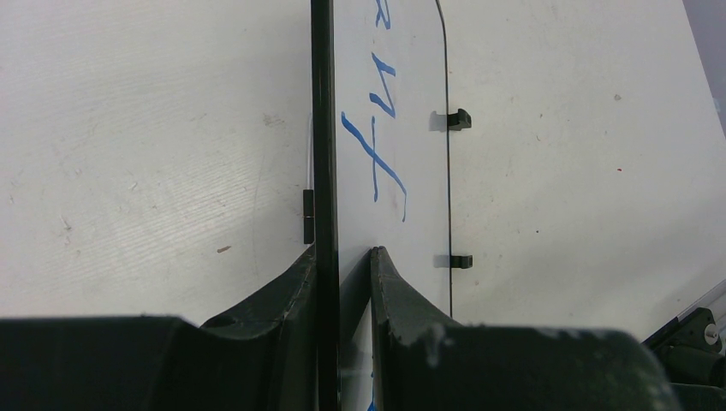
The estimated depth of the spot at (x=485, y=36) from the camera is 43.2 centimeters.
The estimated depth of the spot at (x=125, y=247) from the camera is 31.7 centimeters.
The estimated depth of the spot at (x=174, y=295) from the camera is 32.8 centimeters.
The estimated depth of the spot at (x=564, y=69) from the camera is 46.7 centimeters.
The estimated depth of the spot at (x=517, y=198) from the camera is 44.1 centimeters.
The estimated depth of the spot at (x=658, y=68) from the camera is 51.7 centimeters.
